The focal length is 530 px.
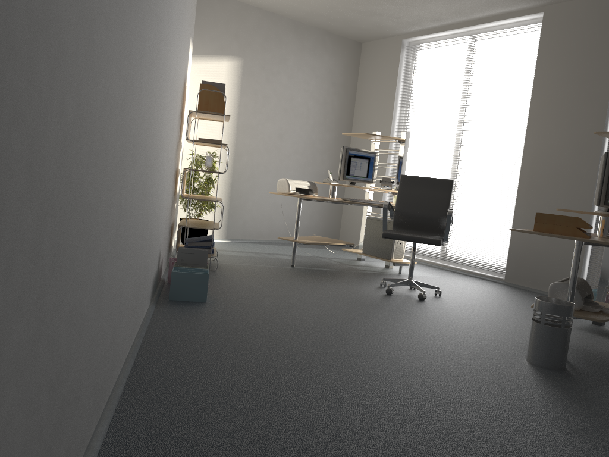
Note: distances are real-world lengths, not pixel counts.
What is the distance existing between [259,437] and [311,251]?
501cm

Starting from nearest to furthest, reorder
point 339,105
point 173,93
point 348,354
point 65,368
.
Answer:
point 65,368 → point 348,354 → point 173,93 → point 339,105

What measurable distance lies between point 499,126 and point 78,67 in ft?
18.6

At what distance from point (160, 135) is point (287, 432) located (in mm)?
1785

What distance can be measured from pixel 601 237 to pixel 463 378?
1554 millimetres

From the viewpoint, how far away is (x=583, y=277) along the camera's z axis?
17.1 feet

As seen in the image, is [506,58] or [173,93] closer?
[173,93]

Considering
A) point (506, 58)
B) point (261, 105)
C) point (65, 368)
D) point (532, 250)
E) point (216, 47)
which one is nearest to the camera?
point (65, 368)

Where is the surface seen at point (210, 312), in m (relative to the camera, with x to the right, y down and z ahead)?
(-0.59, 0.53, 3.31)

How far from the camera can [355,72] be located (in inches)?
306

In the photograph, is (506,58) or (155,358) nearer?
(155,358)

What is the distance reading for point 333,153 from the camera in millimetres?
7726

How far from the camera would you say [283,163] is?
723 cm

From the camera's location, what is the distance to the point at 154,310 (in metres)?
3.21

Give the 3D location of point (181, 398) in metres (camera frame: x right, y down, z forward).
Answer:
(-0.47, 0.66, 2.03)

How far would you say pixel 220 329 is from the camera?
2973 mm

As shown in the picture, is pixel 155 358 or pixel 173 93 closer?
pixel 155 358

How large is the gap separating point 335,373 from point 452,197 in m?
4.59

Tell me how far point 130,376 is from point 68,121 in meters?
1.44

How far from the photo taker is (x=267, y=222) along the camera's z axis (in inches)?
284

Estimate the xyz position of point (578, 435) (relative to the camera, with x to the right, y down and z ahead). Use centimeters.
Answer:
(109, 82, 210)

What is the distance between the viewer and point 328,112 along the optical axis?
7.57 metres

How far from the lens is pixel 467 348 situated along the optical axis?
124 inches
